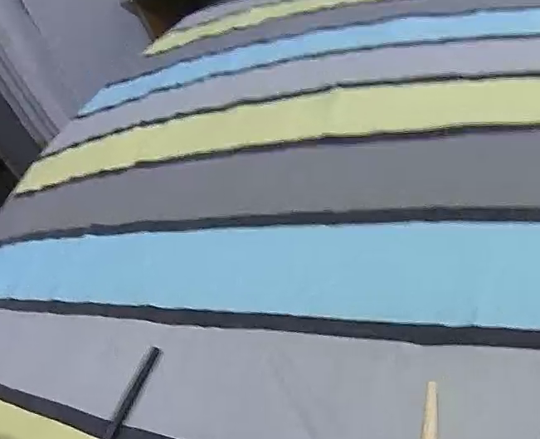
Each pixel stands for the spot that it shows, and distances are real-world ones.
range the spot at [220, 38] to the spot at [429, 45] ... 23 cm
the spot at [199, 175] depth from viewpoint ... 28 cm
the spot at [333, 305] distance from lens ... 17 cm
3D dist the spot at [199, 175] to the spot at [333, 305] ... 13 cm
camera range to the spot at [502, 126] ... 20 cm
